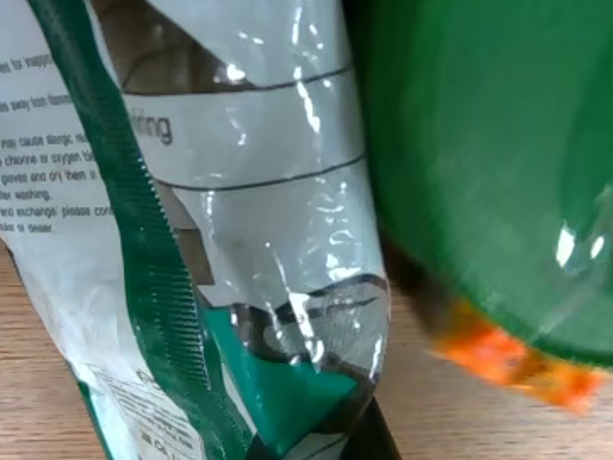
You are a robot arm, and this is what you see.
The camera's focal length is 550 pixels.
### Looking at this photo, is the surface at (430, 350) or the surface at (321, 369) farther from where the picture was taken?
surface at (430, 350)

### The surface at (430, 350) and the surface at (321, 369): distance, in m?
0.096

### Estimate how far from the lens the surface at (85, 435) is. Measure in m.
0.170

